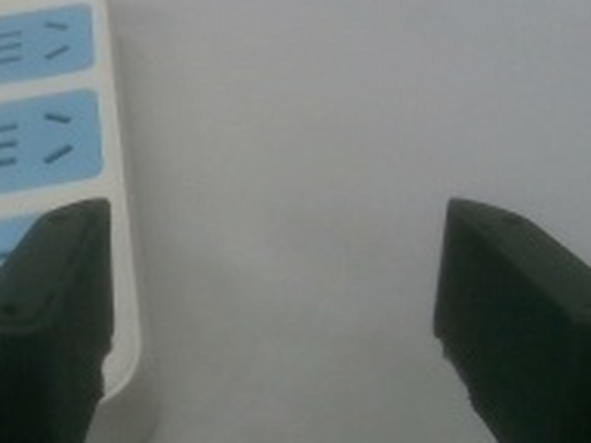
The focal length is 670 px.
**Judging from the image, how far is point (x=143, y=419) from point (x=4, y=413)? (Unit: mm) Number only.**
74

**What's the camera depth reading for point (x=72, y=53)? (Unit: mm) Number only.**
185

**Please compare point (x=152, y=99) and point (x=143, y=419) and say which is nearer to the camera.**
point (x=143, y=419)

**Let me know how far beyond point (x=4, y=413) point (x=213, y=290) sits along the viewing direction. (Unit: mm) Number only.**
104

**camera to point (x=66, y=244) distance pls
(Unit: mm) Number only.**
84

